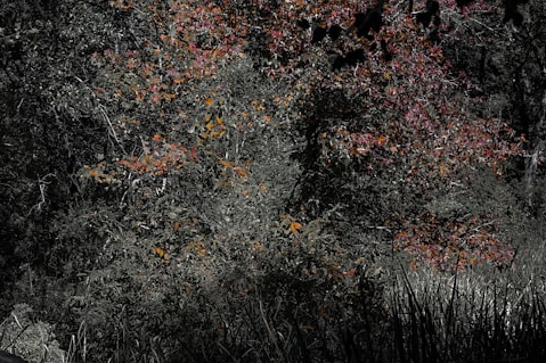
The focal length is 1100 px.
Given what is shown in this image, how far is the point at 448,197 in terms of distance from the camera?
1786 centimetres

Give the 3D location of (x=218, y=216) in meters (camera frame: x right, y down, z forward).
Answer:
(-0.60, 0.39, 11.98)

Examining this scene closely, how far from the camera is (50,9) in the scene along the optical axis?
1731 centimetres

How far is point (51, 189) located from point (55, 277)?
1.65 m

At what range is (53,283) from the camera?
1718 cm

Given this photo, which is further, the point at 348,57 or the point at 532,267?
the point at 532,267

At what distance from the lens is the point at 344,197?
17.5 meters

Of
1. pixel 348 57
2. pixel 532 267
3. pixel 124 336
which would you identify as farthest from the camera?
pixel 532 267

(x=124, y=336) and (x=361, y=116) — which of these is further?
(x=361, y=116)

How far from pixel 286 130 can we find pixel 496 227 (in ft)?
16.8

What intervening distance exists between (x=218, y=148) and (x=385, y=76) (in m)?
3.88

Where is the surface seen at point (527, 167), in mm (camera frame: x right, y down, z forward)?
(7586, -406, 33394)

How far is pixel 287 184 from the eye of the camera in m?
13.3

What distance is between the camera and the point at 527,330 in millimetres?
5412

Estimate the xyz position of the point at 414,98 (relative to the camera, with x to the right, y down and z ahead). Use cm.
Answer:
(211, -125, 1664)

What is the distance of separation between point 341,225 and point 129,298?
423cm

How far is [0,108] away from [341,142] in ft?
19.5

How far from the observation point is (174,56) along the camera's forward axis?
1552cm

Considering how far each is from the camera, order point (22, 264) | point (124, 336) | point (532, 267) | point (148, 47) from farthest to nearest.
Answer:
point (22, 264)
point (148, 47)
point (532, 267)
point (124, 336)

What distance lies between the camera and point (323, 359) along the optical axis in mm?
5726

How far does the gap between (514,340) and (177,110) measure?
997 centimetres

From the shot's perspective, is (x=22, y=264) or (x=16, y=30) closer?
(x=16, y=30)

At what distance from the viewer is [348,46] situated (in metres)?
15.7
